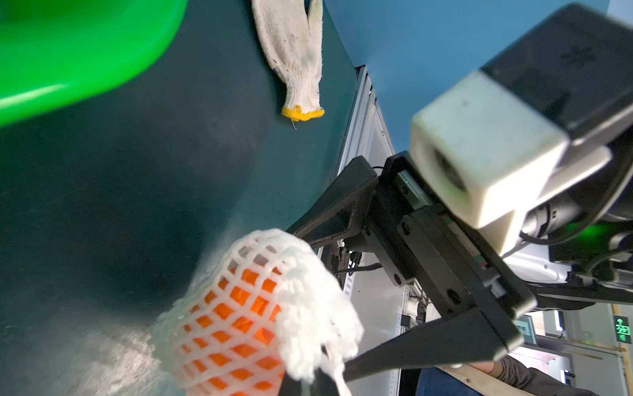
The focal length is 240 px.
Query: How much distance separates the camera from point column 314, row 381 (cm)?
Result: about 6.9 centimetres
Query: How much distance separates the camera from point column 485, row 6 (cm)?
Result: about 36.0 centimetres
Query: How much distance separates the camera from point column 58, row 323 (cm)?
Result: about 11.4 centimetres
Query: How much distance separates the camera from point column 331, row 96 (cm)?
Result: about 35.7 centimetres
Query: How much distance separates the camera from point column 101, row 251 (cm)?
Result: about 13.0 centimetres
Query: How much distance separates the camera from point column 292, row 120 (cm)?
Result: about 27.5 centimetres
